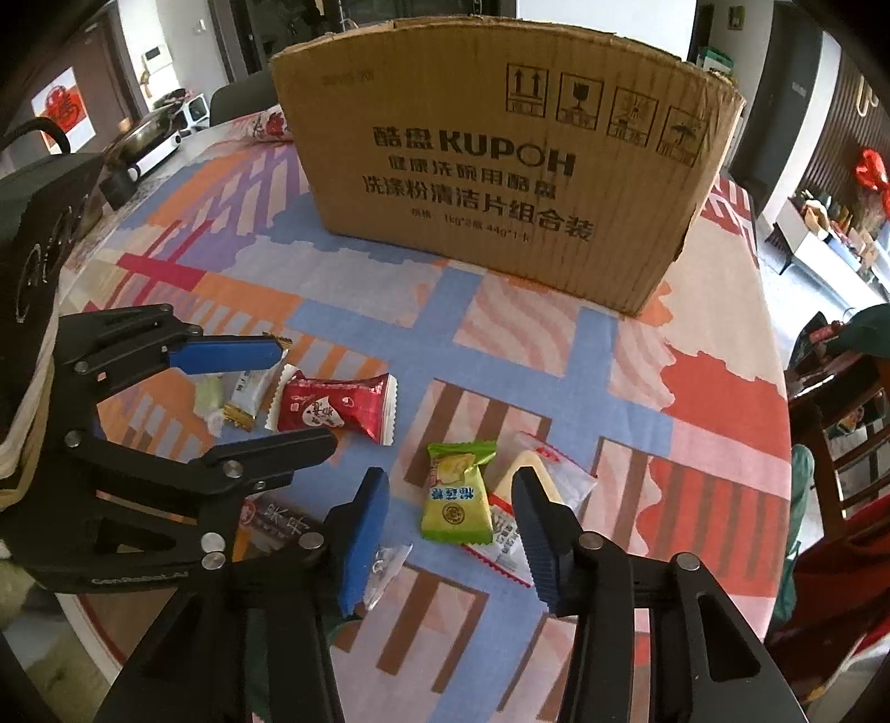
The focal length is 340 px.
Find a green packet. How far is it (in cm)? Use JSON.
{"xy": [455, 508], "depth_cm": 13.1}
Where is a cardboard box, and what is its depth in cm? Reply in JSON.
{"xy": [560, 157], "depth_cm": 11.9}
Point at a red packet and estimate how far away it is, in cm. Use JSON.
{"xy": [362, 405], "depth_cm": 15.2}
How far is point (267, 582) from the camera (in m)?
0.06
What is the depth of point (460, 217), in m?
0.18
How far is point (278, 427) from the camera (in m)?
0.16
